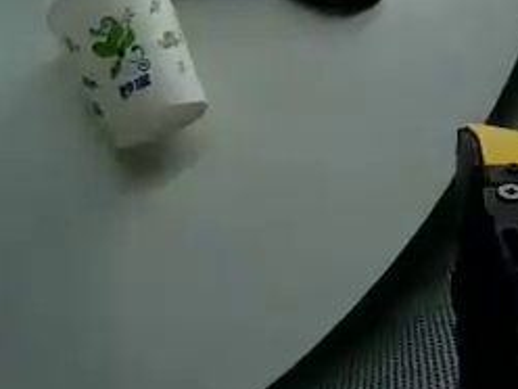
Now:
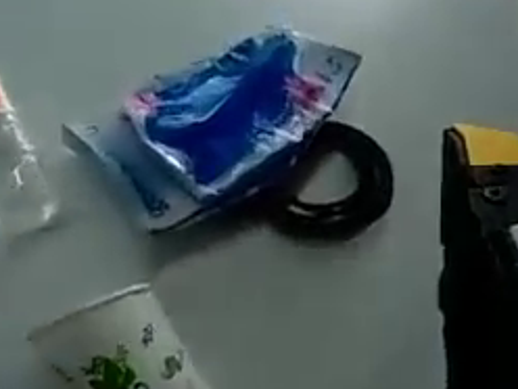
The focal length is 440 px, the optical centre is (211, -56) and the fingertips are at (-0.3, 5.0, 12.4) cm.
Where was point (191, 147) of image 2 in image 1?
out of view
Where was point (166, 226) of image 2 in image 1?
out of view
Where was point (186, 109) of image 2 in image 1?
out of view
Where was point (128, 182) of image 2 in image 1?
out of view
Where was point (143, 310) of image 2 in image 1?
out of view
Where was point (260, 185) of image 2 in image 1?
out of view
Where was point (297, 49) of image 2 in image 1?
out of view
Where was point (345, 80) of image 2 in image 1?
out of view
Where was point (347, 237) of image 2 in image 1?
[342, 15]
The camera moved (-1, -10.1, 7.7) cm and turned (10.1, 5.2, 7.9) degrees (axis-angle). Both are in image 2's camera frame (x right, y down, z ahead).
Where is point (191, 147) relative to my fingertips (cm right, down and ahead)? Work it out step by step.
Same point in image 1: out of view, so can't triangulate
Estimated depth ≈ 25.3 cm
Right of the camera ≈ -1.2 cm
Down from the camera ≈ 12.6 cm
From the fingertips = (right, down, depth) − fingertips = (-1.2, 12.6, 25.3) − (-0.3, 5.0, 12.4) = (-0.9, 7.6, 12.9) cm
Between the fingers? no
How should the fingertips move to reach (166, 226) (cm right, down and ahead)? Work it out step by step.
Same point in image 1: out of view, so can't triangulate
Estimated depth ≈ 21.0 cm
Right of the camera ≈ -2.5 cm
Down from the camera ≈ 15.8 cm
From the fingertips = (right, down, depth) − fingertips = (-2.5, 15.8, 21.0) − (-0.3, 5.0, 12.4) = (-2.2, 10.8, 8.6) cm
Between the fingers? no
